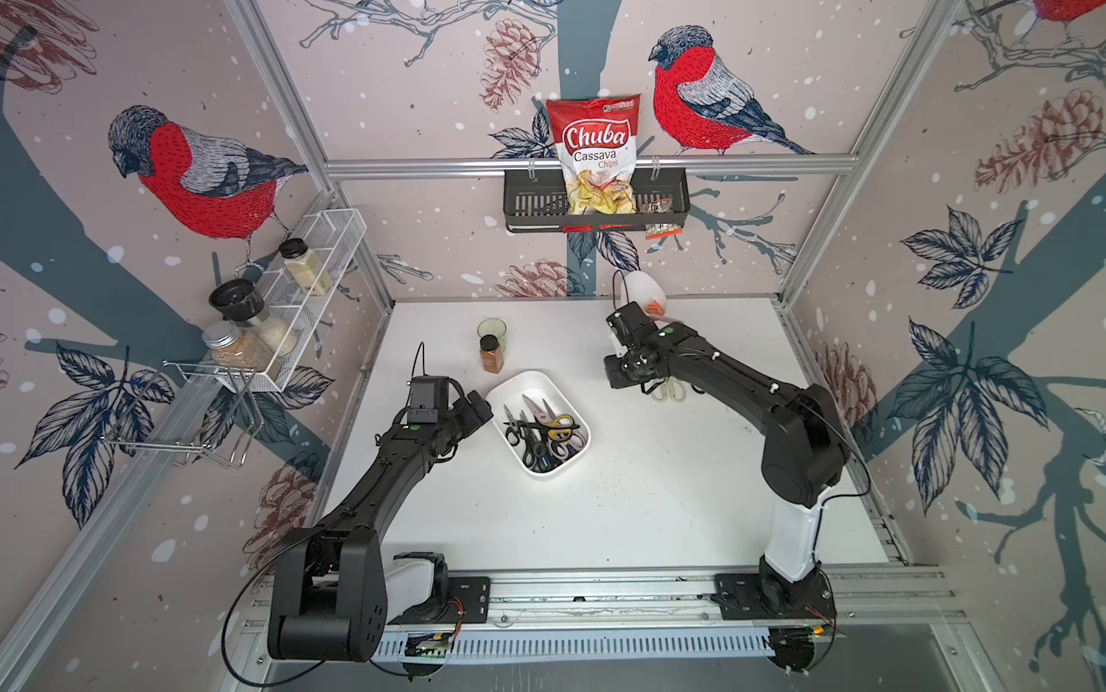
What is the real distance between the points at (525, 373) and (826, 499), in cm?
63.5
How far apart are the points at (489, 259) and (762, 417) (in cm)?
87.1
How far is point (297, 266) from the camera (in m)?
0.746
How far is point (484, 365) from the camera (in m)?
1.058
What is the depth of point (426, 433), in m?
0.629
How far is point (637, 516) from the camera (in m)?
0.849
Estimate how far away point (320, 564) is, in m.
0.448
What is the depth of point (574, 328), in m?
1.226
